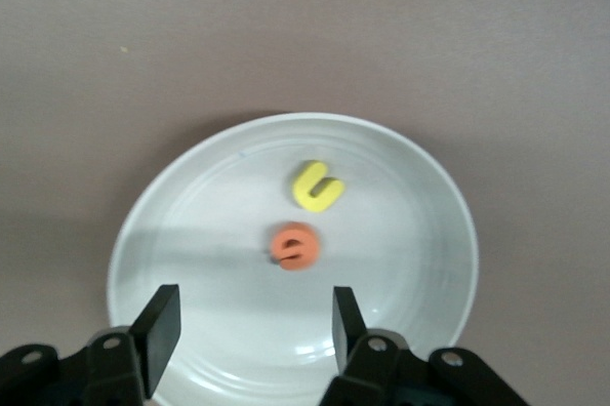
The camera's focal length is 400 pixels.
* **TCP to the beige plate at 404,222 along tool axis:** 67 mm
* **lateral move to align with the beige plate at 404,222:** right by 81 mm
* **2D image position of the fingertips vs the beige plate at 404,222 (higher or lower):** lower
